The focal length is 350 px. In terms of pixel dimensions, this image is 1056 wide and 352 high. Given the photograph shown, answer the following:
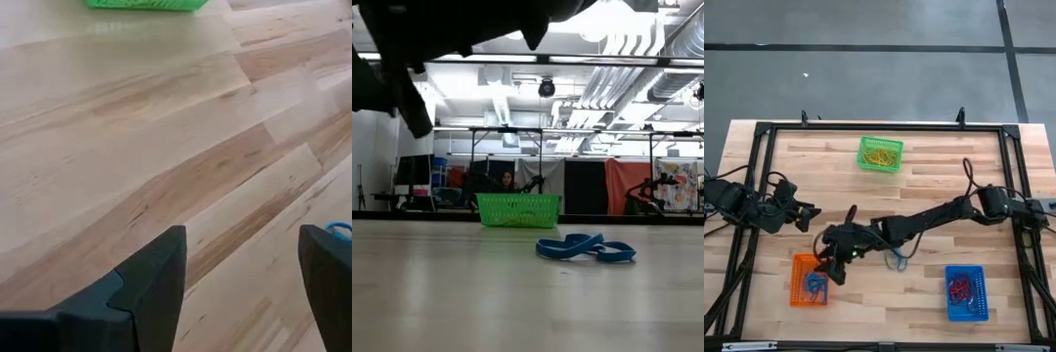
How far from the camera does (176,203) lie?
288 millimetres

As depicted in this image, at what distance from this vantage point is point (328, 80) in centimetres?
46.7

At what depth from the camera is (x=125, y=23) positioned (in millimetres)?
333

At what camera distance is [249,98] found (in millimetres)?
377

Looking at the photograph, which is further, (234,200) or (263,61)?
(263,61)

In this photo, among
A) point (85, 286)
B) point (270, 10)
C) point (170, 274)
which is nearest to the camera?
point (170, 274)

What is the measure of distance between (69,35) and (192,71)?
0.383ft

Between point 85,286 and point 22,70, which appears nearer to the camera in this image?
point 85,286

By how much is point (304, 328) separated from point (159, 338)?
274 mm

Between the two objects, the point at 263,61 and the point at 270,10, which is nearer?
the point at 263,61

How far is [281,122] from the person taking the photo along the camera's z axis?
38.6 centimetres

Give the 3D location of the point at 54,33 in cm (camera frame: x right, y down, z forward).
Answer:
(-9.7, -11.5, 29.4)

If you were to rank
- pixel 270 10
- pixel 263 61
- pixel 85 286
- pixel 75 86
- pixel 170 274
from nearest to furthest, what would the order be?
pixel 170 274
pixel 85 286
pixel 75 86
pixel 263 61
pixel 270 10

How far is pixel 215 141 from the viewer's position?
0.331 metres

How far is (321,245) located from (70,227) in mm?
194

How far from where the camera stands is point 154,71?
328mm

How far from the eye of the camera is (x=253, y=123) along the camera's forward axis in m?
0.364

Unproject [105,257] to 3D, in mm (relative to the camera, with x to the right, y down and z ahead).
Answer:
(-48, 56, 248)

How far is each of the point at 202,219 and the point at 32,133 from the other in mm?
144

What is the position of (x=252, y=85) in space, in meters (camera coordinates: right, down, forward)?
(0.087, -0.102, 0.386)

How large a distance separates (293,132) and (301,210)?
0.313 feet

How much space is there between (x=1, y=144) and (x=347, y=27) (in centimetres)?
55.7

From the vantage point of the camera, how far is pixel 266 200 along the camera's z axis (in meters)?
0.334
